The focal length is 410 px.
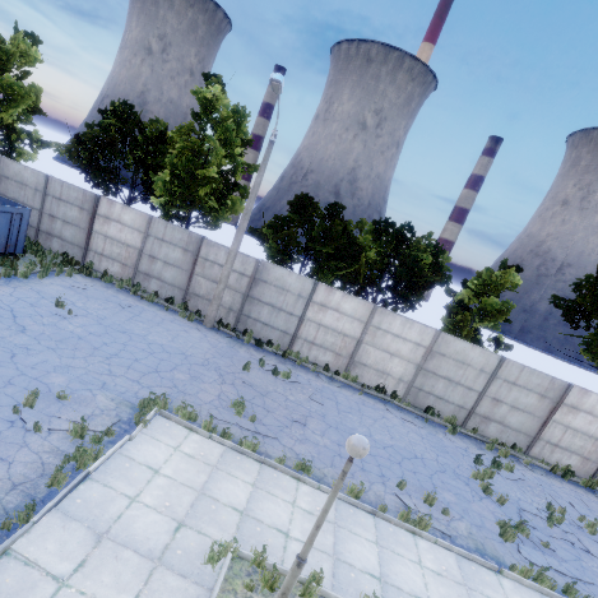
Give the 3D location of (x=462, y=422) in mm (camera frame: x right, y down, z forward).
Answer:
(7366, 5770, 19290)

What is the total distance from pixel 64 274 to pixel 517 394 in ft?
69.0

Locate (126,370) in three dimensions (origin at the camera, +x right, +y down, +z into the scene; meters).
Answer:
(-5.26, 2.19, 11.75)

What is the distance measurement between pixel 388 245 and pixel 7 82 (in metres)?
22.8

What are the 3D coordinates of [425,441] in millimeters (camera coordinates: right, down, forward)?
(4727, 5524, 15840)

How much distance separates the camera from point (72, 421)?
334 inches

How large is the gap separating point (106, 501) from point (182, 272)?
555 inches

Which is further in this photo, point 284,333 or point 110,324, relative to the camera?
point 284,333

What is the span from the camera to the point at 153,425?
9660 mm

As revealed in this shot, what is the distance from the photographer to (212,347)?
54.0 feet

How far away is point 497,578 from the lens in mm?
9532

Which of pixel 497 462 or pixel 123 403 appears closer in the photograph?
pixel 123 403

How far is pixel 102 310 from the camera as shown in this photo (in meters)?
15.6

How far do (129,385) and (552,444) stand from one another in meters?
18.3

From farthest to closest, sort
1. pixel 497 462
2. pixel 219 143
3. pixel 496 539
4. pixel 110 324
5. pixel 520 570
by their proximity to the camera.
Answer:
1. pixel 219 143
2. pixel 497 462
3. pixel 110 324
4. pixel 496 539
5. pixel 520 570

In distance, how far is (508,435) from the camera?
19.1m

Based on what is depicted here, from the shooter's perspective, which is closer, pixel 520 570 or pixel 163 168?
pixel 520 570

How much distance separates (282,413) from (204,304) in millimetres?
8604

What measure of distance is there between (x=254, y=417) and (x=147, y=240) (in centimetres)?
1203

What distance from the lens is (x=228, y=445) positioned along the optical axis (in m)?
10.1

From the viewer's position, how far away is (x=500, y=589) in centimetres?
917

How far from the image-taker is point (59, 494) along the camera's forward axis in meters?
6.40

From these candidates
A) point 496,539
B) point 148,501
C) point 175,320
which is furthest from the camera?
point 175,320
